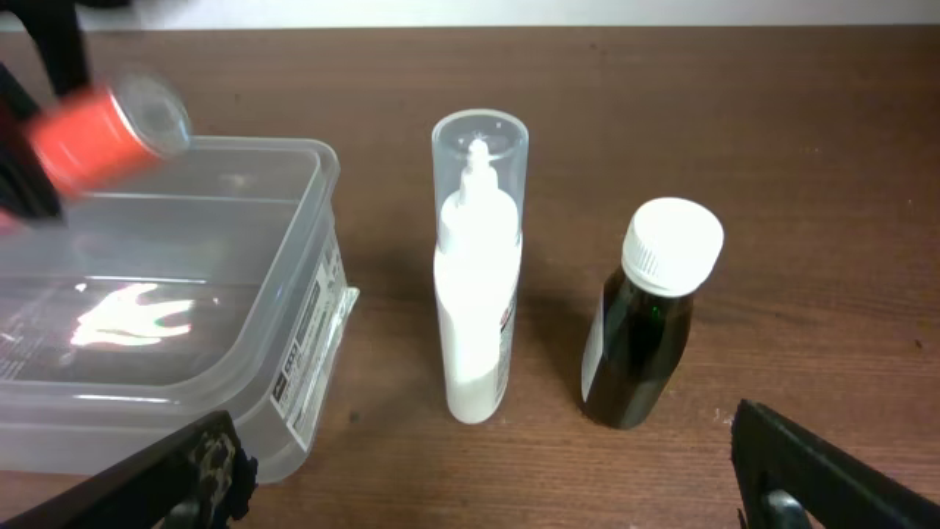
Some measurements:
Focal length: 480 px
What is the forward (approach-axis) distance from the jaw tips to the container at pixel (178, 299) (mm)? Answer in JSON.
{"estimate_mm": 178}
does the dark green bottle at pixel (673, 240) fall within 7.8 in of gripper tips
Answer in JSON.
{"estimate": true}
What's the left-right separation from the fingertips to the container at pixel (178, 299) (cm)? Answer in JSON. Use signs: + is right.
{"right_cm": -17.5}
